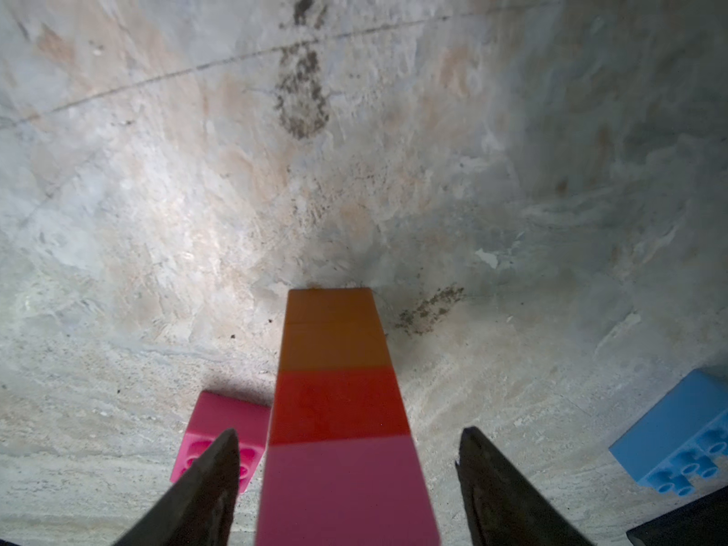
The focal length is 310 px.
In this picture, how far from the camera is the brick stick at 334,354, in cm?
8.9 cm or so.
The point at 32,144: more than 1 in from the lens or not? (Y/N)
Y
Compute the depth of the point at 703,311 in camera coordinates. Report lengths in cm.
The camera is 15.4 cm from the point at 703,311.
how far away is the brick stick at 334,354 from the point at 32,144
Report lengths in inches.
Approximately 4.0 in.
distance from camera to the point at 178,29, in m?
The point at 178,29 sits about 0.073 m away.
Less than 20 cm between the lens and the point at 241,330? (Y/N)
Y
